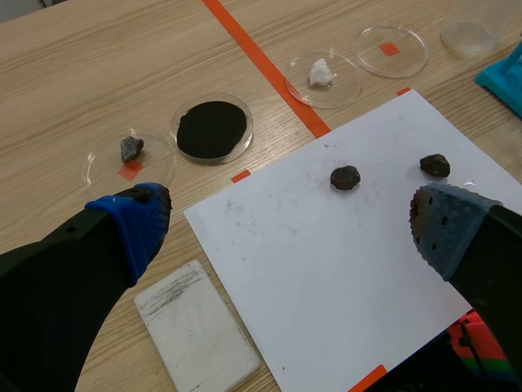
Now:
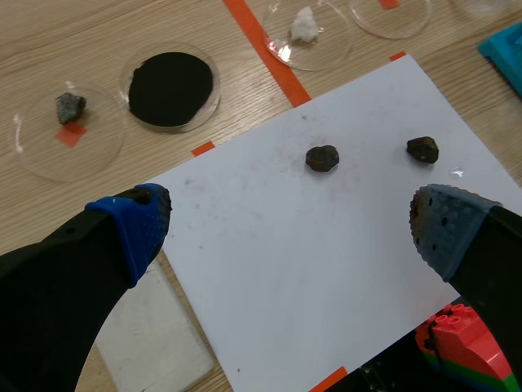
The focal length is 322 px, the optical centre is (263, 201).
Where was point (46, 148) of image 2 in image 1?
[111, 182]
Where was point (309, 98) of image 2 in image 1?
[329, 130]
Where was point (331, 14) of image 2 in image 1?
[342, 62]
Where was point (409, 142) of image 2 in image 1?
[421, 160]
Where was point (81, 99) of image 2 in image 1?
[141, 141]
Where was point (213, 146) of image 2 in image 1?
[249, 174]
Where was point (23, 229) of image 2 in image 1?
hidden
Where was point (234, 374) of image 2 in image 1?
[279, 372]
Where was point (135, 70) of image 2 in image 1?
[182, 117]
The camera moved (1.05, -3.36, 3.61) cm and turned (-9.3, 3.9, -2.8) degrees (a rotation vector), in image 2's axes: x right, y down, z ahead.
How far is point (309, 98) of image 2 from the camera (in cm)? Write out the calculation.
In image 1: (329, 130)
Lens distortion: small
With the camera's turn undone = (329, 130) rotated by (9.3, -3.9, 2.8) degrees = (314, 77)
Parallax in y = 77 - 98 = -21 px
Pixels from centre = 77 - 201 = -124 px
Depth = (focal length * move down - pixels from centre * move ahead) / parallax = (322 * (-3.36) - (-124) * 3.61) / (-21) = (-1081.92 - (-447.64)) / (-21) = -634.28 / (-21) = 30.2 cm
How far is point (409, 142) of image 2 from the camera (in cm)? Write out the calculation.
In image 1: (421, 160)
Lens distortion: small
With the camera's turn undone = (421, 160) rotated by (9.3, -3.9, 2.8) degrees = (402, 115)
Parallax in y = 115 - 142 = -27 px
Pixels from centre = 115 - 201 = -86 px
Depth = (focal length * move down - pixels from centre * move ahead) / parallax = (322 * (-3.36) - (-86) * 3.61) / (-27) = (-1081.92 - (-310.46)) / (-27) = -771.46 / (-27) = 28.6 cm
